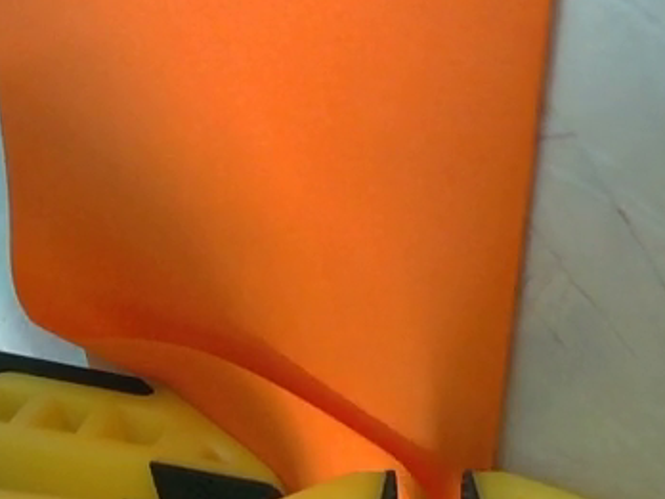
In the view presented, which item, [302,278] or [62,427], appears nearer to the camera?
[302,278]

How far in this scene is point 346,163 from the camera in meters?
0.09

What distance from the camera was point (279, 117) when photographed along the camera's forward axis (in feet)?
0.30

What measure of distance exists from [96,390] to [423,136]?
9.0 centimetres

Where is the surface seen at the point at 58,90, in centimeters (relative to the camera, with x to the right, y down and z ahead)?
(-4.3, -2.5, 12.4)

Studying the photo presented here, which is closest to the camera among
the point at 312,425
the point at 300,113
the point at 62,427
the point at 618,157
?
the point at 618,157

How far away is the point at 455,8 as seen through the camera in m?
0.07

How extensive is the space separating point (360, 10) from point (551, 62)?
22mm

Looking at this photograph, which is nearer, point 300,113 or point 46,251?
point 300,113

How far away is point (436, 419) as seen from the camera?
95 millimetres

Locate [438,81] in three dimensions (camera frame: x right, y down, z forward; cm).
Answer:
(1.1, -1.7, 7.3)

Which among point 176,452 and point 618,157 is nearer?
point 618,157

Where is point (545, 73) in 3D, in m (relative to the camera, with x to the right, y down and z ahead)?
(0.019, -0.016, 0.065)

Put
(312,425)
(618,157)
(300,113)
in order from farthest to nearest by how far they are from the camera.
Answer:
(312,425) > (300,113) > (618,157)

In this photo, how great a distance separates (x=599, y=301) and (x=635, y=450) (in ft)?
0.06

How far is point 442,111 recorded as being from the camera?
0.07 meters

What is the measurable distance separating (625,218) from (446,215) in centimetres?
2.0

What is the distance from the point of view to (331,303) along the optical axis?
100 millimetres

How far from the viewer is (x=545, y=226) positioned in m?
0.07

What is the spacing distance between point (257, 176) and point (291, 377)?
0.104ft

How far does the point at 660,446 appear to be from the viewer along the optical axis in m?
0.07

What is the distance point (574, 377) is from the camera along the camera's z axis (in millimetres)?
78

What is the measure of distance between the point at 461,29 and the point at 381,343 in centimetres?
4.3
